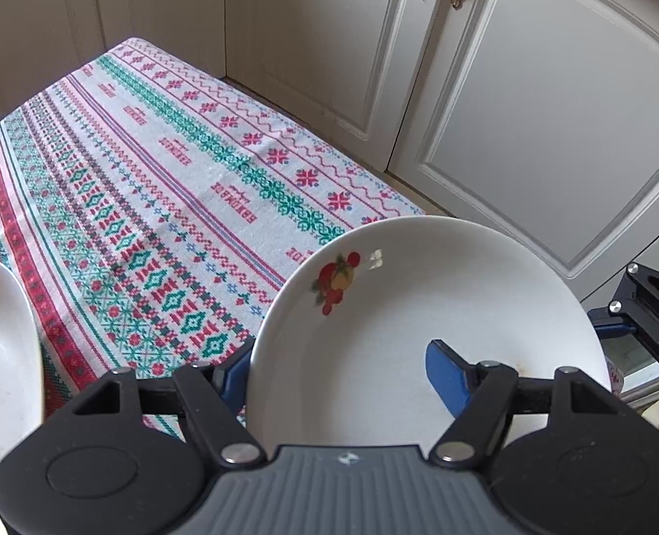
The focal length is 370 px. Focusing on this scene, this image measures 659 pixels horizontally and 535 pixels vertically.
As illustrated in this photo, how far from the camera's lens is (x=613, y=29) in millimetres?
330

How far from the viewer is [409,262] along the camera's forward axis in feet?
0.56

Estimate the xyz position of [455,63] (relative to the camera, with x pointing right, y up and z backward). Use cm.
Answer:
(23.1, 38.1, -57.5)

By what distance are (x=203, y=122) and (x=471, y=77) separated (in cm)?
53.4

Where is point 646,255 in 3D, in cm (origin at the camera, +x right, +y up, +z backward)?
(62.4, 2.0, -51.8)

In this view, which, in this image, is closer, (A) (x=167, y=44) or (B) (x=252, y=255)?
(B) (x=252, y=255)

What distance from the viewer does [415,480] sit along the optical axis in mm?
53

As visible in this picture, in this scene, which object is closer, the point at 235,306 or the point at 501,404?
the point at 501,404

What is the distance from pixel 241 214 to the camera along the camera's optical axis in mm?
220

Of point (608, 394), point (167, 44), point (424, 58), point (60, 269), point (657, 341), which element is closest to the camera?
point (608, 394)

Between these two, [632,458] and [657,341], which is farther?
[657,341]

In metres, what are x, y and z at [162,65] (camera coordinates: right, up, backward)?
(-0.172, 0.202, -0.300)

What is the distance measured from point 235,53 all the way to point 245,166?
0.95 m

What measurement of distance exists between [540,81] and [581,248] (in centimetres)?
36.2

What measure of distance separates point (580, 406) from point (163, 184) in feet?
0.83

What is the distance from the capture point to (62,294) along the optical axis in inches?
7.02

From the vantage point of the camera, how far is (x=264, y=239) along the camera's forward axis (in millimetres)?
212

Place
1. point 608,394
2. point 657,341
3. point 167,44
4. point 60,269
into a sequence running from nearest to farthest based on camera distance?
point 608,394, point 657,341, point 60,269, point 167,44

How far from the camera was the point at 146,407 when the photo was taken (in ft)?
0.29

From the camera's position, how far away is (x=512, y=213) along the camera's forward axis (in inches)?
28.16

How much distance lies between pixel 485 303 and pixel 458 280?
0.02 meters

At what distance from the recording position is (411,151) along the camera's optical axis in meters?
0.80

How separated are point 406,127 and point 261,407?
0.75 metres
